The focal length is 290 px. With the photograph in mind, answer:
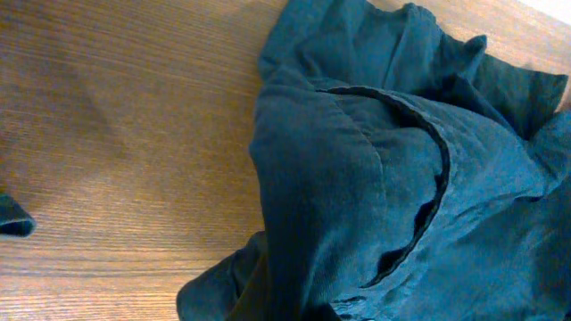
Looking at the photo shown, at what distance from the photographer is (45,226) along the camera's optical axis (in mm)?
211

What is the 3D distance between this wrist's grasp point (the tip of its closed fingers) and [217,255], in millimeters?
176

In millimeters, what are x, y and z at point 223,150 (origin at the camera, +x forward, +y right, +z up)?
(265, -58, 10)

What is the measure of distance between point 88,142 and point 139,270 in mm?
110

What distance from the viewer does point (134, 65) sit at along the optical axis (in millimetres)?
246

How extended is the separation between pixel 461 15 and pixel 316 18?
0.793ft

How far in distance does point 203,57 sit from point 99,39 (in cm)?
8.4

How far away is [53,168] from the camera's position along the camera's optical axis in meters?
0.22

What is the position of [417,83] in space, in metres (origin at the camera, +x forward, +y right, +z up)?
(0.344, 0.156, 0.093)

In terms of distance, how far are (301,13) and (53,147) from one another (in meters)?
0.26

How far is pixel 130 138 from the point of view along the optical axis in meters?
0.24

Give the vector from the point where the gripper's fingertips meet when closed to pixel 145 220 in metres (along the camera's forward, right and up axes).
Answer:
(0.141, -0.114, -0.015)

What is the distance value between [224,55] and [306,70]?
0.271 feet

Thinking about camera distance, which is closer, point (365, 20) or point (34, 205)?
point (34, 205)

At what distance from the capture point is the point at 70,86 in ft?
0.74

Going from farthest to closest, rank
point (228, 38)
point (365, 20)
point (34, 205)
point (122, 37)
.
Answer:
point (365, 20), point (228, 38), point (122, 37), point (34, 205)

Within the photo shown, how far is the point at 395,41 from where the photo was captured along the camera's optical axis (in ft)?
1.10

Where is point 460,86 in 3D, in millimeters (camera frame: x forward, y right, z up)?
(353, 214, 91)

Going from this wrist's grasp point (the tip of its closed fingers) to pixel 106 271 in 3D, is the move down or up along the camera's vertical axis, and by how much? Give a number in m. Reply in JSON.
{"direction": "down", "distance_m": 0.052}

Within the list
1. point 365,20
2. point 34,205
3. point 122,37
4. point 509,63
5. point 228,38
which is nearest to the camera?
point 34,205

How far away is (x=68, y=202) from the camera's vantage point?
21.8 cm

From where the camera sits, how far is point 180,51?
10.28 inches

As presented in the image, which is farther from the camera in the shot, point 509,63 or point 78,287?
point 509,63

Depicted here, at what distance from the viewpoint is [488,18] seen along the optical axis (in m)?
0.43

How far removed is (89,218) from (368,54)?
31.0 cm

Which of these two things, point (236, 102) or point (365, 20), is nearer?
point (236, 102)

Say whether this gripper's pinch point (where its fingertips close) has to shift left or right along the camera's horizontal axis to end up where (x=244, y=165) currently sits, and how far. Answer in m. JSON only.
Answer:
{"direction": "left", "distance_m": 0.038}
